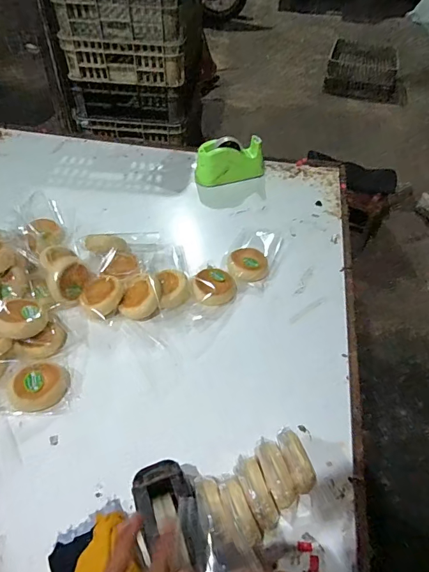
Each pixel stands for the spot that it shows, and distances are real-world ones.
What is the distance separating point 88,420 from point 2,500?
161mm

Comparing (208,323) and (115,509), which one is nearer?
(115,509)

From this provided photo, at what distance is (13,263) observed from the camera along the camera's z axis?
79.7cm

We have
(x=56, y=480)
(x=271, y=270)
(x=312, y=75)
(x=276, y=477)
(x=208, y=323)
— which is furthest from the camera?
(x=312, y=75)

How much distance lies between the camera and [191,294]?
84.6 centimetres

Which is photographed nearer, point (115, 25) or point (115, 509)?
point (115, 509)

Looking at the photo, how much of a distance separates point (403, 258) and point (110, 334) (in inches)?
42.27

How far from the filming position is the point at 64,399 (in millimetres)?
704

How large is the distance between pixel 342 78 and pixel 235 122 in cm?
79.3

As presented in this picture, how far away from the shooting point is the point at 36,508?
59.9 cm

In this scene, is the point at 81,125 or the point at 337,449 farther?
the point at 81,125

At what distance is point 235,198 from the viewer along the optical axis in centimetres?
114.6

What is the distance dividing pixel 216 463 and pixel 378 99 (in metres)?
2.38

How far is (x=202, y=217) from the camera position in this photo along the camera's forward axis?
109.3 centimetres

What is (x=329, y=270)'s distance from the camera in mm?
927

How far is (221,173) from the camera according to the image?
1159 millimetres

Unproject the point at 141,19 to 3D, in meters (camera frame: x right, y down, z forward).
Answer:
(-0.223, -0.815, 1.231)

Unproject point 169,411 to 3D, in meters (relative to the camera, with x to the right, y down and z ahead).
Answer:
(-0.078, 0.218, 0.698)

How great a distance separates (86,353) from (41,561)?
324mm

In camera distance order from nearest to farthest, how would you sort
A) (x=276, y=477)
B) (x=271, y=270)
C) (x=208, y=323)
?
(x=276, y=477), (x=208, y=323), (x=271, y=270)

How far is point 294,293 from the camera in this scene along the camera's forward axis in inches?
34.74

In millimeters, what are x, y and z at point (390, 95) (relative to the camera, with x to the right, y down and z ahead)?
(1007, -1091, 2305)

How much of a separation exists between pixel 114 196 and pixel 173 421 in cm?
66.6
